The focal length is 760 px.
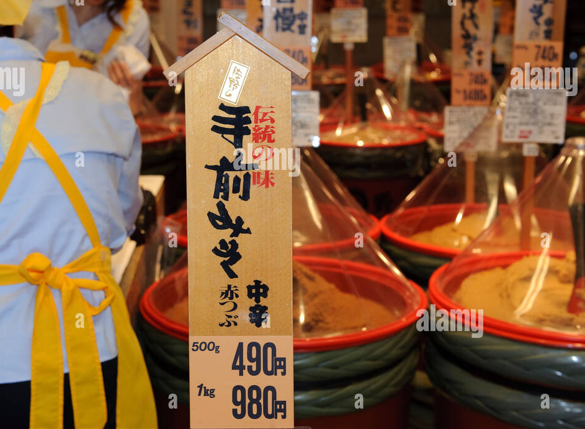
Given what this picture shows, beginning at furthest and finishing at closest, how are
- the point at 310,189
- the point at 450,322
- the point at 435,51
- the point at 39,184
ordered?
the point at 435,51 → the point at 310,189 → the point at 450,322 → the point at 39,184

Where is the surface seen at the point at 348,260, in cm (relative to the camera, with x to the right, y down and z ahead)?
(19, 15, 254)

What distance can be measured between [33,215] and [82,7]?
186cm

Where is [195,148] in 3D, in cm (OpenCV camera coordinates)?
(-17, -12, 134)

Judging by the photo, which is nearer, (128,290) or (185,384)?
(185,384)

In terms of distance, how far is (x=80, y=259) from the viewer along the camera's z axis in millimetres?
1885

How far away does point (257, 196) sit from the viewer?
137 centimetres

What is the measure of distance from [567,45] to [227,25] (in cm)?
696

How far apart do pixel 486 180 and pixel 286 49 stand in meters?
1.12

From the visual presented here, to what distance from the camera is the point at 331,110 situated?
16.8ft

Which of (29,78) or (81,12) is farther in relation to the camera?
(81,12)

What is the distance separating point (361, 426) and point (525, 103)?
143 centimetres

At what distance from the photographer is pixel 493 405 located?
6.74 ft

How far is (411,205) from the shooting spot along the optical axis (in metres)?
3.42

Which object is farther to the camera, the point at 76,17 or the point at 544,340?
the point at 76,17

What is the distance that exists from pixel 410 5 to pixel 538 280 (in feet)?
14.0

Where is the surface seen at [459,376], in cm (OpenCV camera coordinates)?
(46, 45, 213)

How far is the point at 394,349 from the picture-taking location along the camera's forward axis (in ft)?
6.84

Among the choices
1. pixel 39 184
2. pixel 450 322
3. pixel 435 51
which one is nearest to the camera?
pixel 39 184

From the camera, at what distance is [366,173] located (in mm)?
4273

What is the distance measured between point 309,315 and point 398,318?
0.27 metres

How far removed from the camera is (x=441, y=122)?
5.49 metres

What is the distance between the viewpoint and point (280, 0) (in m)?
3.10
